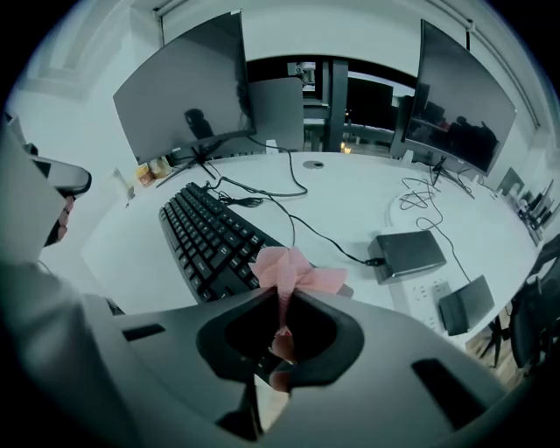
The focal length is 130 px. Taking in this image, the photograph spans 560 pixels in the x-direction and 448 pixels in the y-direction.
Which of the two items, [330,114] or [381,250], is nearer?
[381,250]

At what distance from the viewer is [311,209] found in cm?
25.9

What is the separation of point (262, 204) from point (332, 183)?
18.4cm

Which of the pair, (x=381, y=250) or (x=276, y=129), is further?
(x=276, y=129)

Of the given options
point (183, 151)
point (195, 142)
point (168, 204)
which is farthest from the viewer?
point (183, 151)

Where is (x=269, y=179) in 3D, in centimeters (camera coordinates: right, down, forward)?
(-3.3, -11.6, 35.0)

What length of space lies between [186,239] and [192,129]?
0.364 metres

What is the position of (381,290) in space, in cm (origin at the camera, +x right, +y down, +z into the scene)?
(13.6, 9.2, 14.5)

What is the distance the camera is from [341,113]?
54.7 centimetres

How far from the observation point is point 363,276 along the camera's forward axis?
0.162m

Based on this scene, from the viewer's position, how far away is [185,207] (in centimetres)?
25.2

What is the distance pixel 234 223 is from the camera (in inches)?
7.94

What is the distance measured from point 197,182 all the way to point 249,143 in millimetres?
237

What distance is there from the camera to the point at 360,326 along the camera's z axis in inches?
1.86

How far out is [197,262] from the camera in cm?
16.9

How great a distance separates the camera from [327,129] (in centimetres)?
64.7

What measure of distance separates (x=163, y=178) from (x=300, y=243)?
0.700m

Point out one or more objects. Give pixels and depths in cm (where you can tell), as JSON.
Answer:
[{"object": "small crumpled pink cloth", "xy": [293, 270], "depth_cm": 9.6}, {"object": "thin dark cables", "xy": [267, 192]}]
